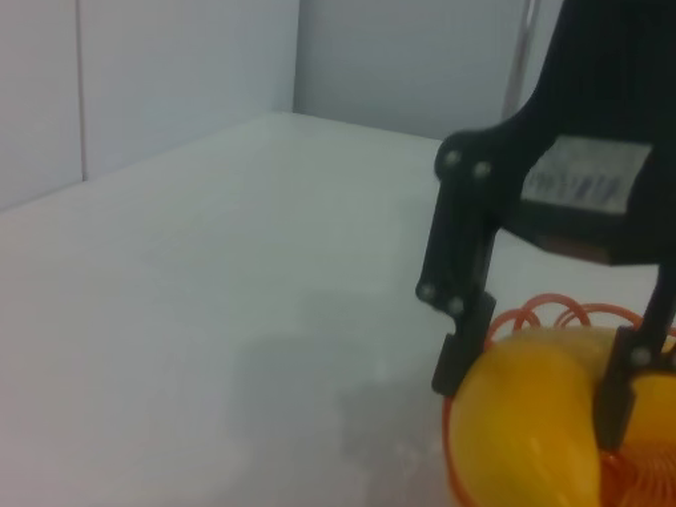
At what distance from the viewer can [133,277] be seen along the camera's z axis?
0.484m

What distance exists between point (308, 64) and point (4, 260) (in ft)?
1.855

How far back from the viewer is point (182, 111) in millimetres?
755

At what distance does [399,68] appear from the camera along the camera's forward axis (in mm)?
933

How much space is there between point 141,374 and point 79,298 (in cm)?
9.1

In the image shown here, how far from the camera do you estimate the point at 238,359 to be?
1.334ft

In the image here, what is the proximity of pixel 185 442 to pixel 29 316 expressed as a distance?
14.1 centimetres

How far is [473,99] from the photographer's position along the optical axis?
90.9 centimetres

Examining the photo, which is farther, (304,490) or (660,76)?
(304,490)

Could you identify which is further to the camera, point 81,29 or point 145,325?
point 81,29

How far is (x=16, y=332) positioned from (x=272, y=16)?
57.3 cm

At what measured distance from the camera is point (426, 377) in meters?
0.408

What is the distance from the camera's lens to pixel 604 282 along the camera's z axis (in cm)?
54.4

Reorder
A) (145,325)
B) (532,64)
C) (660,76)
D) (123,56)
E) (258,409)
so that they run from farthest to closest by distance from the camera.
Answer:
(532,64) > (123,56) > (145,325) > (258,409) > (660,76)

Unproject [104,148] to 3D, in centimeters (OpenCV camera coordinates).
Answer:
(-19.0, -8.6, 65.5)

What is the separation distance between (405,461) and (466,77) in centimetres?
63.9

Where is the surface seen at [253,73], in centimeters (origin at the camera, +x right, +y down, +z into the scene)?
(-9.1, -19.5, 87.4)

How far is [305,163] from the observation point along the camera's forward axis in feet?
2.433

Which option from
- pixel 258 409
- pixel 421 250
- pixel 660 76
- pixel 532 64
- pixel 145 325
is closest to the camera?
pixel 660 76

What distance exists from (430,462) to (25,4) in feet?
1.350

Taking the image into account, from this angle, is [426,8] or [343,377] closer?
[343,377]

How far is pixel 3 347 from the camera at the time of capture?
1.297 feet

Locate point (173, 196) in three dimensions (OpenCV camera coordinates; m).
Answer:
(-0.128, -0.045, 0.627)
